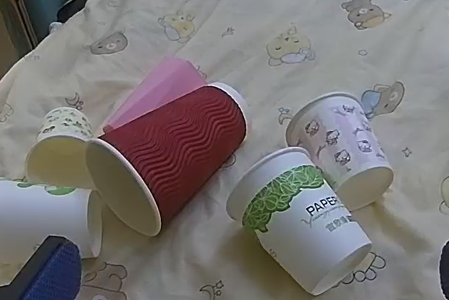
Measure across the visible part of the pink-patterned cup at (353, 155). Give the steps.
True size ≈ 8.9 cm
Endpoints: (306, 105), (386, 190)
Size in the image = sqrt((386 - 306)^2 + (190 - 105)^2) = 117 px
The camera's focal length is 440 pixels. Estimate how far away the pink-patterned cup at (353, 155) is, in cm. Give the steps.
Depth = focal length * true size / size in the image = 440 * 8.9 / 117 = 33.5 cm
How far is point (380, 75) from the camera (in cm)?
43.9
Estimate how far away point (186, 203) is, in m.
0.342
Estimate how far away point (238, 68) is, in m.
0.487
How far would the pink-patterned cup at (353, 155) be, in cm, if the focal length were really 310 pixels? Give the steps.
Depth = focal length * true size / size in the image = 310 * 8.9 / 117 = 23.6 cm
